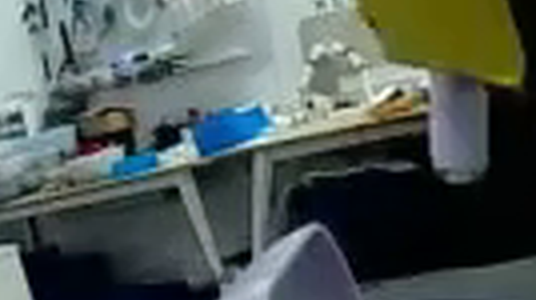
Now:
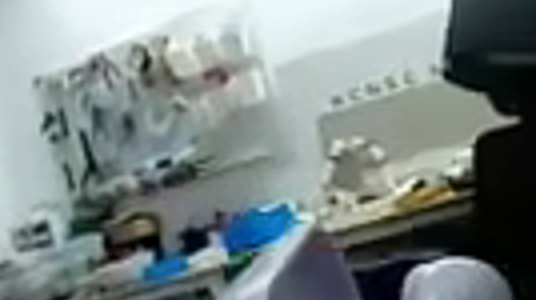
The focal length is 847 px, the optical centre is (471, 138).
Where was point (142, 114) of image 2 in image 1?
[122, 7]
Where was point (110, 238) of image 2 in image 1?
[82, 131]
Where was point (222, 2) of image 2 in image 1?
out of view
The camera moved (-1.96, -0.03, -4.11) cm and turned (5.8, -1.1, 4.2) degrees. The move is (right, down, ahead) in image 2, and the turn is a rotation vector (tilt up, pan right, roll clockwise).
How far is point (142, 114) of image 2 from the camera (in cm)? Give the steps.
Match in image 1: (122, 7)
Lens distortion: too large to triangulate
Depth by eye ≈ 342.0 cm
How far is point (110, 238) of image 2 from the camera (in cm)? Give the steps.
Match in image 1: (82, 131)
Lens distortion: too large to triangulate
Depth by eye ≈ 334.6 cm
